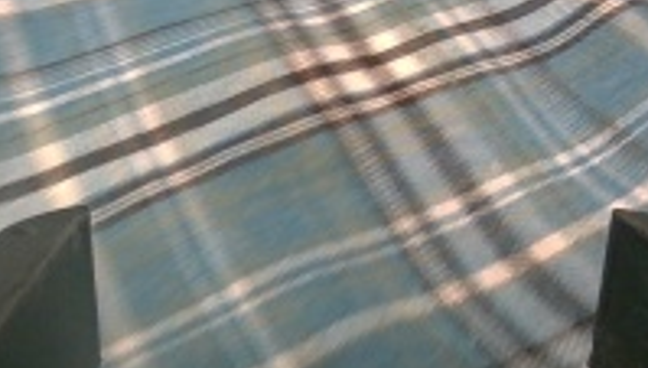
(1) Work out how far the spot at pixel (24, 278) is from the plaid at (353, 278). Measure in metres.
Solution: The Euclidean distance from the spot at pixel (24, 278) to the plaid at (353, 278) measures 0.07 m.
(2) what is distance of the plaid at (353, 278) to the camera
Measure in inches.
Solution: The plaid at (353, 278) appears at a camera distance of 5 in.
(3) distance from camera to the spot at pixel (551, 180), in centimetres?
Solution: Seen from the camera, the spot at pixel (551, 180) lies at a depth of 15 cm.
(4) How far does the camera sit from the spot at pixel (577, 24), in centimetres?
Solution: Relative to the camera, the spot at pixel (577, 24) sits at a depth of 17 cm.
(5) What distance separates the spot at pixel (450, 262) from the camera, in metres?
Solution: The spot at pixel (450, 262) has a depth from the camera of 0.14 m.
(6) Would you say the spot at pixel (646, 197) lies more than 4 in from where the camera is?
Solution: yes
